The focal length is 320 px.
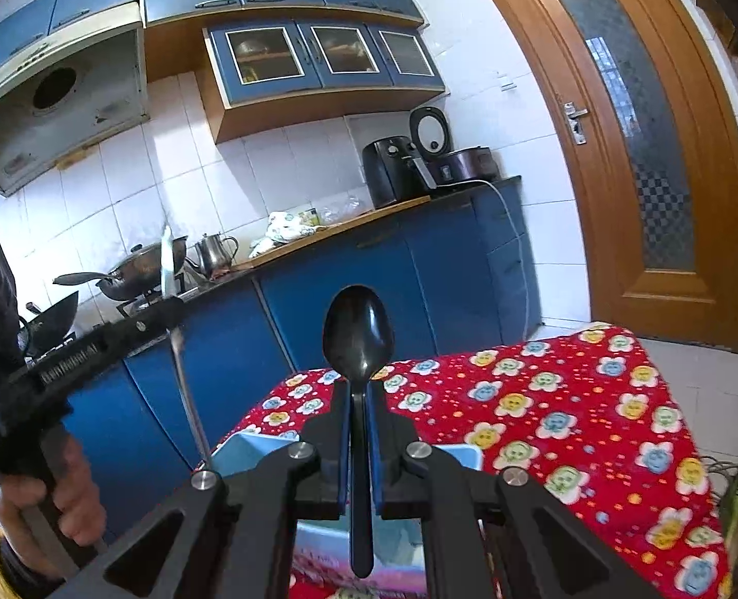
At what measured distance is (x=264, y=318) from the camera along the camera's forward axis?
2.409 ft

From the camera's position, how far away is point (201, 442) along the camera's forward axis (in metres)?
0.179

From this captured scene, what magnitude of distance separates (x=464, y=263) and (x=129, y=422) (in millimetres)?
1160

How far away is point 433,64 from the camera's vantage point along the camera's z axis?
1271 mm

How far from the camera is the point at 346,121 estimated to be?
136.4cm

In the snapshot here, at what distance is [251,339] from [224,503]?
706 mm

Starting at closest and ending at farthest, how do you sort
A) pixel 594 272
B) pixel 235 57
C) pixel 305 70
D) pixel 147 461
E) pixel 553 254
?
pixel 147 461, pixel 235 57, pixel 305 70, pixel 594 272, pixel 553 254

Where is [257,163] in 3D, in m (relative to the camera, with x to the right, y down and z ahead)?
(-0.460, -0.572, 1.168)

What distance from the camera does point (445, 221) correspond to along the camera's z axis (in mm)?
1048

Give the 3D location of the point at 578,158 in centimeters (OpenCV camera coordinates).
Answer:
(86.3, -58.4, 99.1)

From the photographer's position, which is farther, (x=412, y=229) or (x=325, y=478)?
(x=412, y=229)

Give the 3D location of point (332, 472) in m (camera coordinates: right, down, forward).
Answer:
(-0.009, 0.044, 0.072)

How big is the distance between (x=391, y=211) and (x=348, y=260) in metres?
0.196

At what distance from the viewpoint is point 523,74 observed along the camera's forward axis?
3.249 ft

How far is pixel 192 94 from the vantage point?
0.974 meters

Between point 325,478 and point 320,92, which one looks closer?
point 325,478

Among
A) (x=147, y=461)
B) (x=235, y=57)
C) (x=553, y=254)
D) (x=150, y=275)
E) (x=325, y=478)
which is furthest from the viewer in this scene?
(x=553, y=254)

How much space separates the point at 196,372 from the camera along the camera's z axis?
2.117 ft

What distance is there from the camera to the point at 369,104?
1.291 m

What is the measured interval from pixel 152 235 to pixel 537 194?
163.4cm

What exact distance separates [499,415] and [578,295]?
1.322 meters

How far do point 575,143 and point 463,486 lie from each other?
1.404 metres

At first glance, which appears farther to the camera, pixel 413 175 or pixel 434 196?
pixel 413 175
